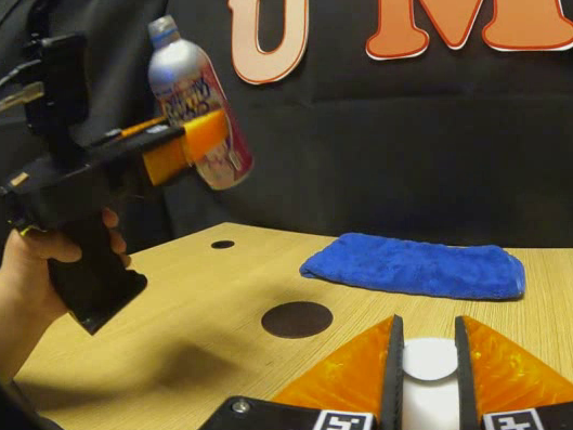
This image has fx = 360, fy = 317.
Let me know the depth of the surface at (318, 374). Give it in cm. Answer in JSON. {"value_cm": 11.2}
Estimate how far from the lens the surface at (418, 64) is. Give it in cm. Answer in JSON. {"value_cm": 48.6}
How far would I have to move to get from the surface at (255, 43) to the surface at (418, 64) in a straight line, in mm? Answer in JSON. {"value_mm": 424}
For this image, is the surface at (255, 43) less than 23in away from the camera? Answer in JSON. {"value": false}
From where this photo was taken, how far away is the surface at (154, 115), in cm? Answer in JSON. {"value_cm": 106.2}
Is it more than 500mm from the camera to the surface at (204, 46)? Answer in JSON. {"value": true}
